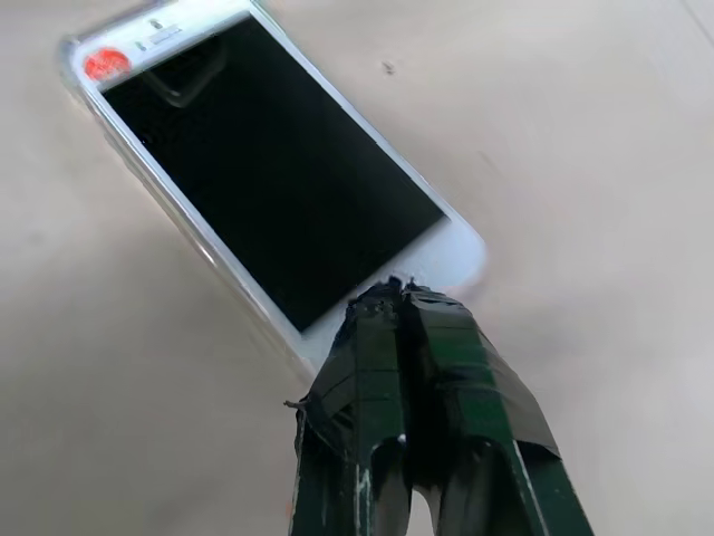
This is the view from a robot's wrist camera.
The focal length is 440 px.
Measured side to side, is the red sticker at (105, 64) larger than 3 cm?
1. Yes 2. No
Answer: 2
